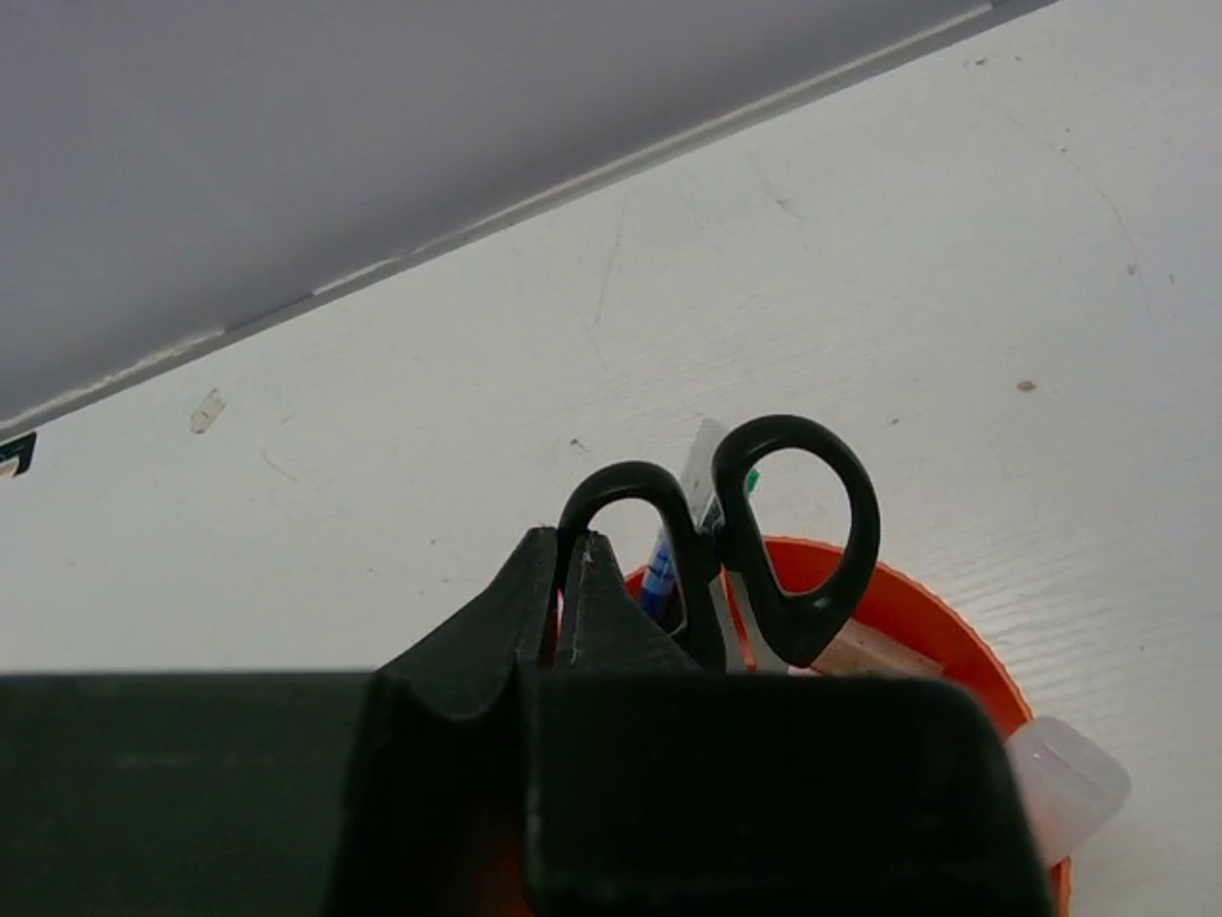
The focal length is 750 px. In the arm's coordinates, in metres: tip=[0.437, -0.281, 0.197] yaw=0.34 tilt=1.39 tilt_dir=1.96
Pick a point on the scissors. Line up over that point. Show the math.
Scissors: at (791, 625)
Spot straight below the gripper: (712, 716)
Offset right in the image ≈ 0.040 m
Offset up in the image ≈ -0.010 m (as if seen from straight overhead; perspective puts the point's pixel above the landing spot)
Image right, in the arm's axes = (cos(yaw), sin(yaw)) = (cos(0.34), sin(0.34)) = (0.943, 0.333)
Image up, in the arm's axes = (-sin(yaw), cos(yaw)) = (-0.333, 0.943)
Move = offset right * image right + offset up * image up = 0.040 * (0.943, 0.333) + (-0.010) * (-0.333, 0.943) = (0.041, 0.004) m
Target = tip + move = (0.437, -0.281) + (0.041, 0.004) = (0.478, -0.277) m
Length of the move = sqrt(0.041^2 + 0.004^2) = 0.041 m
Lined up before the move (within 0.02 m)? 0.041 >= 0.02, so no
